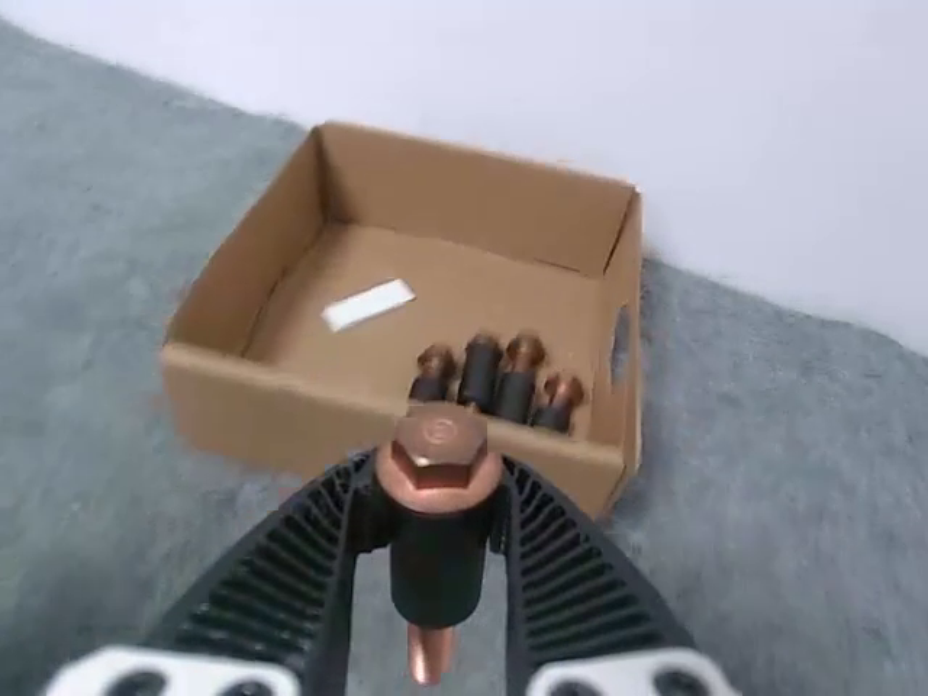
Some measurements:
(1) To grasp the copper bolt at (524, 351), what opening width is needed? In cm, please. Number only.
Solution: 2.0
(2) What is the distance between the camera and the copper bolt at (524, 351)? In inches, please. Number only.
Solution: 13.6
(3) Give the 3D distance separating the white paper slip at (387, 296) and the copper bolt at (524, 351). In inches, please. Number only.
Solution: 3.5
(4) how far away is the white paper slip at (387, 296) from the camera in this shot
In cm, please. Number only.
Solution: 37.8
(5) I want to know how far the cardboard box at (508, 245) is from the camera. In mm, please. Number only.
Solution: 414
